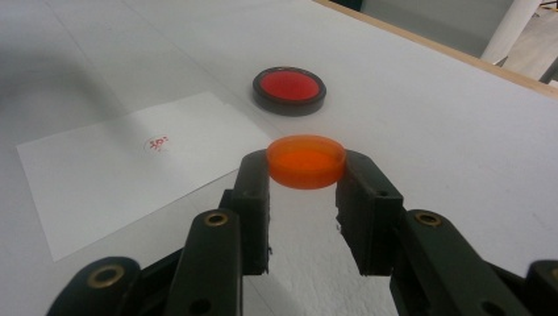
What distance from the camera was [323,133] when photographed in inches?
9.33

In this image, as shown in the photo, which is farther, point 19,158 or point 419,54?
point 419,54

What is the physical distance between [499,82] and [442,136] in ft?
0.53

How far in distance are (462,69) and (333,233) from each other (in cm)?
31.2

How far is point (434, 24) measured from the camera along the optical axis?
1442 mm

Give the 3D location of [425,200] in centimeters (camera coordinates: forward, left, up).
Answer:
(19.3, -10.0, -2.9)

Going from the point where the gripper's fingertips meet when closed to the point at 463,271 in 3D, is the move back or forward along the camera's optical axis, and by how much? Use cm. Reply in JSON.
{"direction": "back", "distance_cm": 6.2}

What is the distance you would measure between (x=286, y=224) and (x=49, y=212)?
13.7 cm

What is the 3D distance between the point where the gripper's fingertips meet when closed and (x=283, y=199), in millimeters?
75

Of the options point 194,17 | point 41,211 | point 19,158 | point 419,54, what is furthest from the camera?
point 194,17

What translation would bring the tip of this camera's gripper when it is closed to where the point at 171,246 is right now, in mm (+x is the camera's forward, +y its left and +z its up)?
(42, 67, -42)

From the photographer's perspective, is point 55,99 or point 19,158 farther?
point 55,99

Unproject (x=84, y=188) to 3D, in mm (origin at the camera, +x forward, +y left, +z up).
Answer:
(177, 121, -20)

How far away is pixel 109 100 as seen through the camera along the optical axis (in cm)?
24.6

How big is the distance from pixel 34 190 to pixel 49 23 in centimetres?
28.4

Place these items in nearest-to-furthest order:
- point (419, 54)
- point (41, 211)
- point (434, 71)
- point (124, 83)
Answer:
point (41, 211), point (124, 83), point (434, 71), point (419, 54)

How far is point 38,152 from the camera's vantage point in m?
0.20

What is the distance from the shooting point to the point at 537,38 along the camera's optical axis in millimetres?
2120

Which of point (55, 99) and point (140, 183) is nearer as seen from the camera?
point (140, 183)

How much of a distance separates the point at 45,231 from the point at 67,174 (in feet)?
0.14

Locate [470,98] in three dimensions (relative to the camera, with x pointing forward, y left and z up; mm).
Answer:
(303, -205, 63)

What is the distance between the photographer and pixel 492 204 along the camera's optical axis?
0.643 ft

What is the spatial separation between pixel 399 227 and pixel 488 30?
1643 millimetres

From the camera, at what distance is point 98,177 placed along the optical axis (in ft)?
0.61

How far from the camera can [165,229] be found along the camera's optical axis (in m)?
0.16

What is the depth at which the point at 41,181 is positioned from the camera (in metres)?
0.18

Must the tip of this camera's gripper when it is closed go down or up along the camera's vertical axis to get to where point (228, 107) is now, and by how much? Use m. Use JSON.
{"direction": "up", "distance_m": 0.051}
